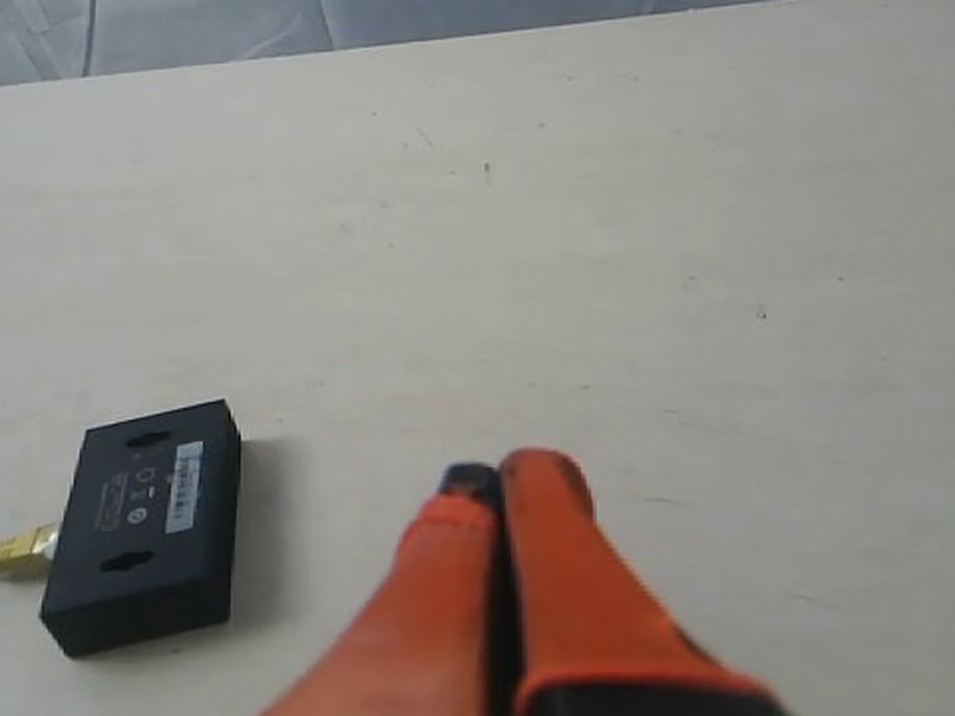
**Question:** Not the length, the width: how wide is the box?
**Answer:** 0.058 metres

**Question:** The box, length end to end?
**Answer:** 0.085 metres

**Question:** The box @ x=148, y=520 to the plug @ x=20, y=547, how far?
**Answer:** 0.054 metres

